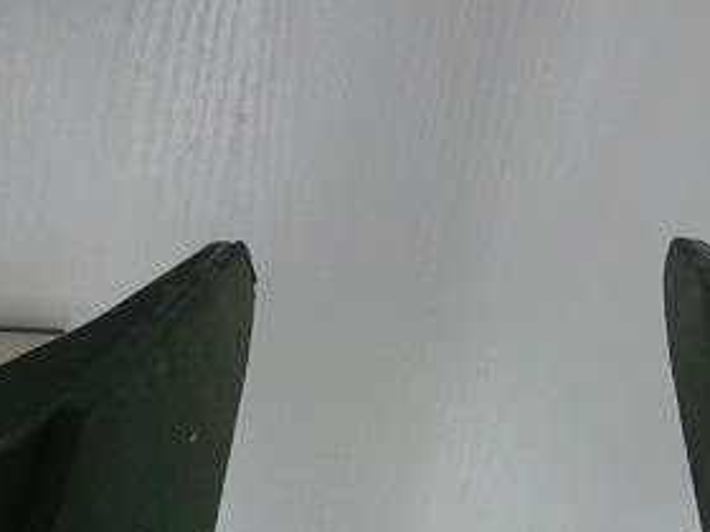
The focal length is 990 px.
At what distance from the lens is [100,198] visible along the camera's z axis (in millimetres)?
233

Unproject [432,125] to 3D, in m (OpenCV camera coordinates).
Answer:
(0.021, -0.039, 0.269)

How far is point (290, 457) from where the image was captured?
304 mm

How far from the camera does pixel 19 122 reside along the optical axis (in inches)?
8.45

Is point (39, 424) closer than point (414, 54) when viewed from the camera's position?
Yes

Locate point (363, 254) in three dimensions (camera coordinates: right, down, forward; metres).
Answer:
(0.003, -0.004, 0.280)

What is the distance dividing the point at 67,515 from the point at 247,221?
17.0 centimetres

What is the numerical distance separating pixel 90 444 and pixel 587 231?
0.824ft

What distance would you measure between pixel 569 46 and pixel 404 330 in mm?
97

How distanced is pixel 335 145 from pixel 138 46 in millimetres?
60

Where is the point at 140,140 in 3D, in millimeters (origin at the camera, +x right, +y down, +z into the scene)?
(-49, -29, 230)

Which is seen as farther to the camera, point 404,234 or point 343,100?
point 404,234

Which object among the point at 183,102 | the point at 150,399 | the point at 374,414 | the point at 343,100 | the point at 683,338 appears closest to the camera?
the point at 150,399

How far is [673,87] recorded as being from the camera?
1.013 feet

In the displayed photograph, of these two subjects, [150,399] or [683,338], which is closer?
[150,399]

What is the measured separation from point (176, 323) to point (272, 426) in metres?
0.182

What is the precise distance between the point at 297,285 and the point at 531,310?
0.091m

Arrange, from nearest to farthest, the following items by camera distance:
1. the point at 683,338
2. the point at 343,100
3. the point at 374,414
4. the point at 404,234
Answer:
the point at 683,338 → the point at 343,100 → the point at 404,234 → the point at 374,414

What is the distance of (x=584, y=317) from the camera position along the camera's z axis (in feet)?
1.123

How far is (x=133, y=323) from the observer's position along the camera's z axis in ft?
0.368

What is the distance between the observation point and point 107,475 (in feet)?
0.319

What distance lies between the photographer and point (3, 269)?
0.755ft

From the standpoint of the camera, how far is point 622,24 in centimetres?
28.5
